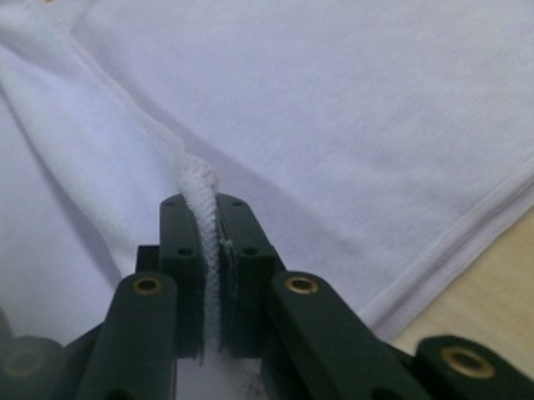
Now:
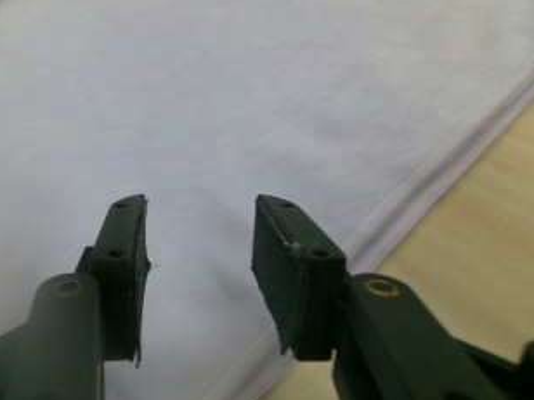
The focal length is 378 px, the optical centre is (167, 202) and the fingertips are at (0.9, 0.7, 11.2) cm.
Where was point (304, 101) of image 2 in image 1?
[360, 132]
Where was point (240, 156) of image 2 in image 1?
[296, 183]
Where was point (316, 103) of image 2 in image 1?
[373, 133]
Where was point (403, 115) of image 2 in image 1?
[466, 146]
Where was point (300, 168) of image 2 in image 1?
[358, 195]
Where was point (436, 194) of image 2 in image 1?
[502, 227]
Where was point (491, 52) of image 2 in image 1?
out of view
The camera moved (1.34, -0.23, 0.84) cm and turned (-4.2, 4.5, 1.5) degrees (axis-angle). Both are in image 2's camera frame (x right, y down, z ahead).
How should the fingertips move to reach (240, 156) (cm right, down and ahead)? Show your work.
Match in image 1: (296, 183)
Lens distortion: small
With the camera's turn undone = (296, 183) rotated by (4.2, -4.5, -1.5) degrees = (263, 153)
Shift in x = 263 - 240 = 23 px
Pixels from centre = 263 - 167 = 96 px
Depth = (focal length × move right - pixels from centre × move ahead) / shift = (378 × 1.34 - 96 × 0.84) / 23 = (506.52 - 80.64) / 23 = 425.88 / 23 = 18.5 cm
Right of the camera = (x - centre x) × depth / focal length = (240 - 167) × 18.5 / 378 = 3.6 cm
Down from the camera = (y - centre y) × depth / focal length = (156 - 202) × 18.5 / 378 = -2.3 cm
Offset = (right, down, depth) - fingertips = (3.6, -2.3, 18.5) - (0.9, 0.7, 11.2) = (2.7, -3.0, 7.3) cm
If I closed now, would that point be between the fingertips? no
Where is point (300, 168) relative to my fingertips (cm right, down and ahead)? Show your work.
Match in image 1: (358, 195)
Lens distortion: small
With the camera's turn undone = (358, 195) rotated by (4.2, -4.5, -1.5) degrees = (322, 163)
Shift in x = 322 - 300 = 22 px
Pixels from centre = 322 - 167 = 155 px
Depth = (focal length × move right - pixels from centre × move ahead) / shift = (378 × 1.34 - 155 × 0.84) / 22 = (506.52 - 130.2) / 22 = 376.32 / 22 = 17.1 cm
Right of the camera = (x - centre x) × depth / focal length = (300 - 167) × 17.1 / 378 = 6.0 cm
Down from the camera = (y - centre y) × depth / focal length = (168 - 202) × 17.1 / 378 = -1.5 cm
Offset = (right, down, depth) - fingertips = (6.0, -1.5, 17.1) - (0.9, 0.7, 11.2) = (5.1, -2.2, 5.9) cm
If I closed now, would that point be between the fingertips? no
